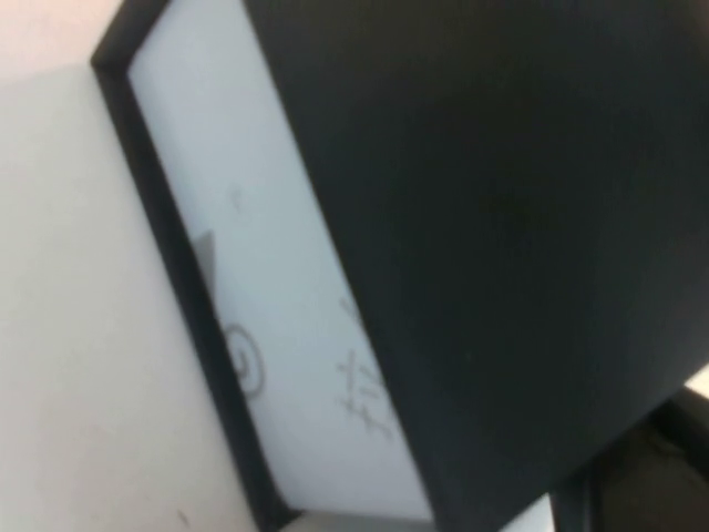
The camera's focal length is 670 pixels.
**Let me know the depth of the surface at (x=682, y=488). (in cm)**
7.1 cm

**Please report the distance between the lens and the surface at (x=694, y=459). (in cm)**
8.4 cm

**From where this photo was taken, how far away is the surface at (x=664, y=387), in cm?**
8.8 cm

